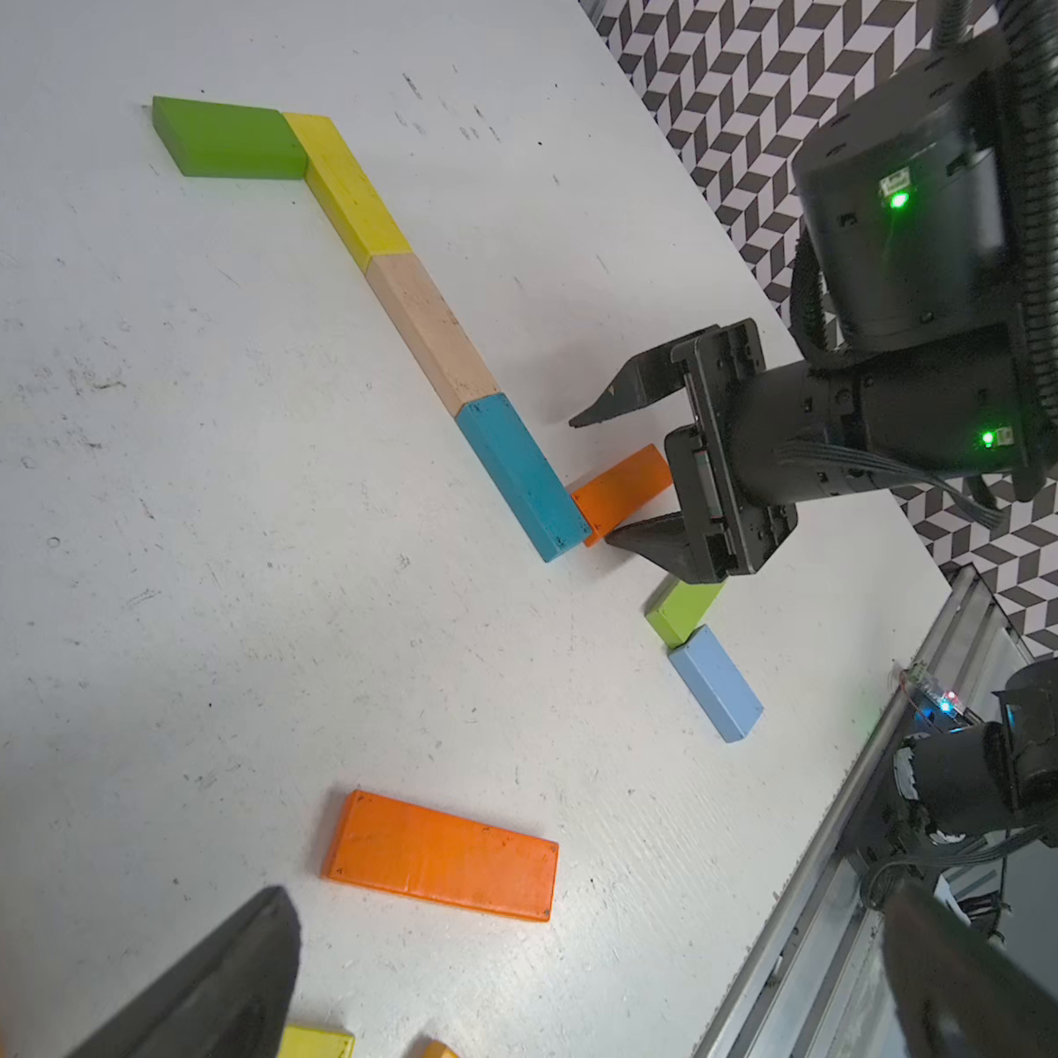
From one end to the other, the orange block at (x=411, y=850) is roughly 9.0 cm.
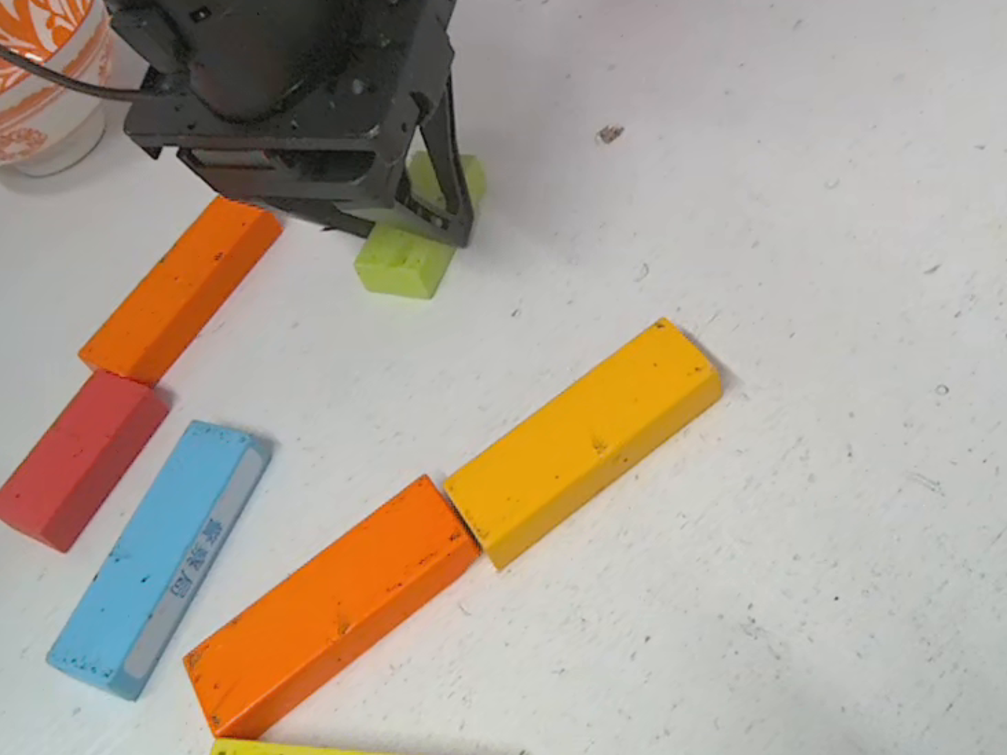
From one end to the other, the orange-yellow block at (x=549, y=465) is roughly 8.7 cm.
